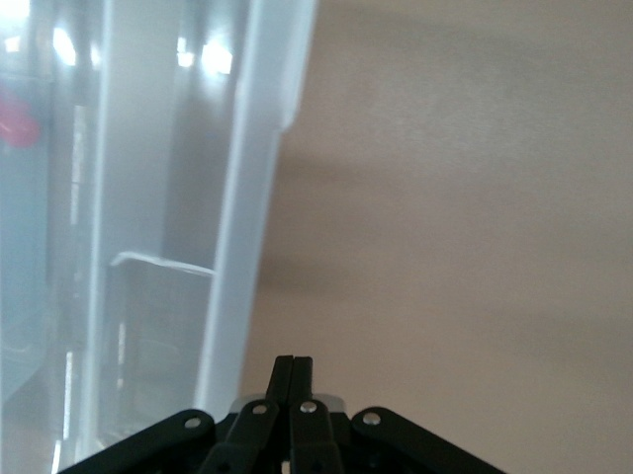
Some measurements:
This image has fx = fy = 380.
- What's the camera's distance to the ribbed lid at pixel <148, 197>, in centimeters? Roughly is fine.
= 30
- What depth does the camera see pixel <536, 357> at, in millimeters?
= 311
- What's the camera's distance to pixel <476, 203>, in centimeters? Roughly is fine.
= 29
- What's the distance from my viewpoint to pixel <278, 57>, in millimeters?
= 170
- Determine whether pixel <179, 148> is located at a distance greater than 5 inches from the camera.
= Yep.
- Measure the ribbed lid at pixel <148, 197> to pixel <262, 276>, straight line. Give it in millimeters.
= 110
